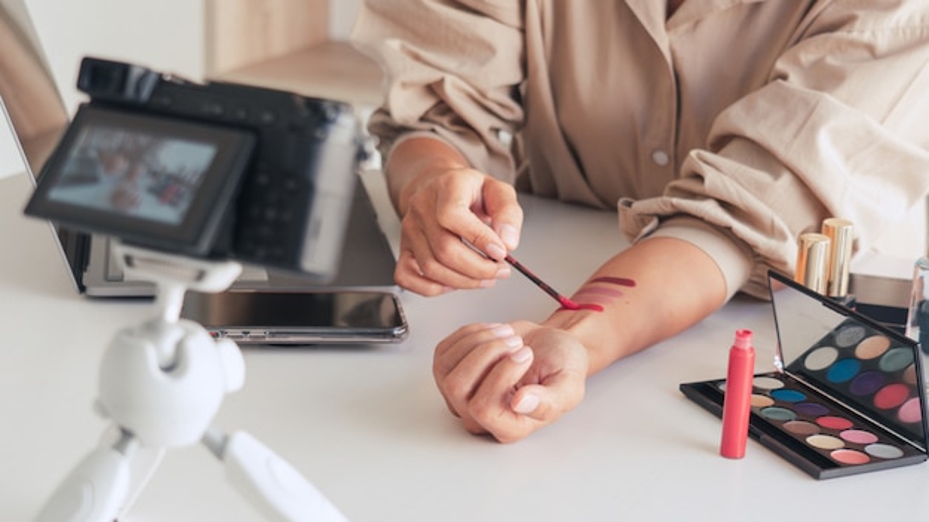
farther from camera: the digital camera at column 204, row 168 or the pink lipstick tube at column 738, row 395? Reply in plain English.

As for the digital camera at column 204, row 168 and the pink lipstick tube at column 738, row 395, the farther away is the pink lipstick tube.

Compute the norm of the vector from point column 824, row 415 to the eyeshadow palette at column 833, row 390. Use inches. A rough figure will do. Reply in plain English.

From point column 824, row 415 to the eyeshadow palette at column 833, row 390 it is 1 inch.

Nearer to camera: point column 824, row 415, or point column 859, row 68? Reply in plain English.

Of point column 824, row 415 and point column 859, row 68, the lower depth value goes to point column 824, row 415.

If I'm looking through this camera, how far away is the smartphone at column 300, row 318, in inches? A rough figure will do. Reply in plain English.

Along the camera's viewing axis, the smartphone at column 300, row 318 is 44 inches out.

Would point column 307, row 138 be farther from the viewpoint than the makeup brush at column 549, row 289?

no

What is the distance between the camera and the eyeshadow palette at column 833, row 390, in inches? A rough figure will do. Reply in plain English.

Along the camera's viewing axis, the eyeshadow palette at column 833, row 390 is 41 inches out.

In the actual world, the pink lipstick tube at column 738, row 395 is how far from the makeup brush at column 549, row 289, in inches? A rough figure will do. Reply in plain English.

The vector from the pink lipstick tube at column 738, row 395 to the makeup brush at column 549, row 289 has a length of 7 inches.

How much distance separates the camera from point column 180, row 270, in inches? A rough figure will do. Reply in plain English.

The photo places point column 180, row 270 at a depth of 31 inches.

